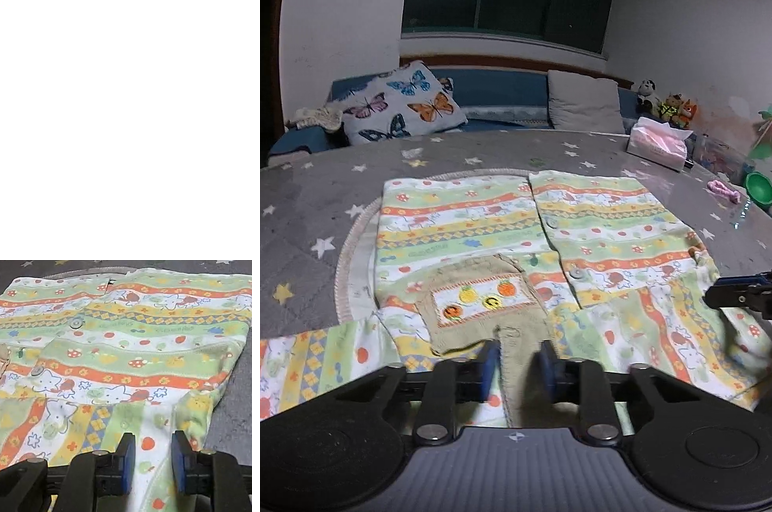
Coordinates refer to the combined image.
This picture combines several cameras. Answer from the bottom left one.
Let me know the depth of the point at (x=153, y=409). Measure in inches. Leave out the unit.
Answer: 7.2
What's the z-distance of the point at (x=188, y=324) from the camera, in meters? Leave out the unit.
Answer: 0.258
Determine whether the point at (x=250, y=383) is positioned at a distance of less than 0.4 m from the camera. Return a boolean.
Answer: true
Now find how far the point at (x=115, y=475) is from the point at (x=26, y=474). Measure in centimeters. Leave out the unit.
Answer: 3.0
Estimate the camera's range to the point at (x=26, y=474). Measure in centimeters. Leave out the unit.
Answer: 8.3
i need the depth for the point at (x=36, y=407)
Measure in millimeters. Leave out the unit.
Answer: 207
